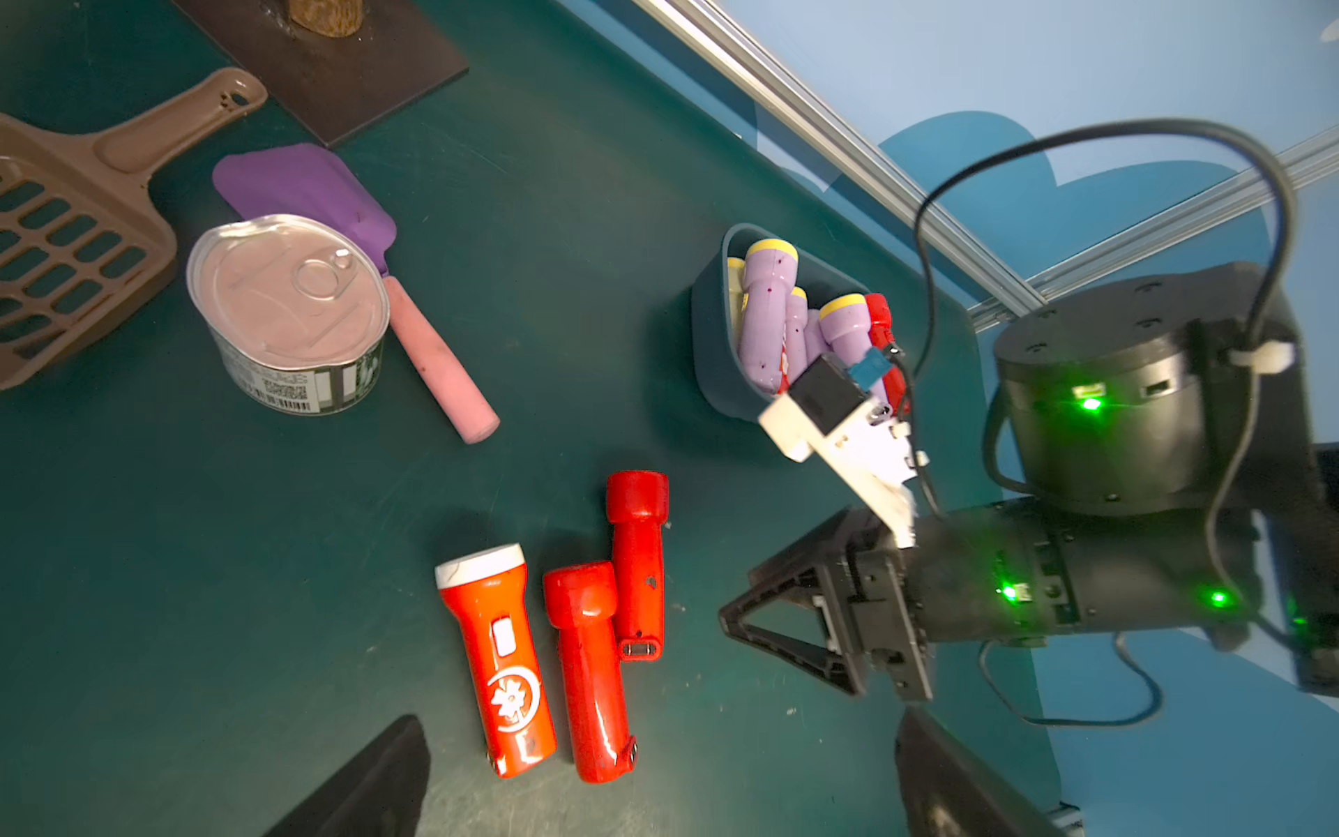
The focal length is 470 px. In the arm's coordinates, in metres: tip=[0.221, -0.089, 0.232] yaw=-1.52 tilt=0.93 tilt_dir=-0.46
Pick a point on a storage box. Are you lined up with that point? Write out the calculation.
Storage box: pixel (713, 355)
Where the gripper would land, going straight down: (461, 643)
Offset right in the picture ~ 0.173 m
Offset up in the picture ~ 0.204 m
Picture right, in the arm's axes = (cos(yaw), sin(yaw)) = (cos(-1.52), sin(-1.52)) = (0.051, -0.999)
Picture up, in the arm's axes = (-sin(yaw), cos(yaw)) = (0.999, 0.051)
Move = offset right * picture right + offset up * picture up = 0.173 * (0.051, -0.999) + 0.204 * (0.999, 0.051) = (0.213, -0.162) m
New position = tip + move = (0.221, -0.089) + (0.213, -0.162) = (0.434, -0.251) m
Distance to move = sqrt(0.213**2 + (-0.162)**2) = 0.268 m
Lined up (within 0.02 m)? 0.268 >= 0.02, so no
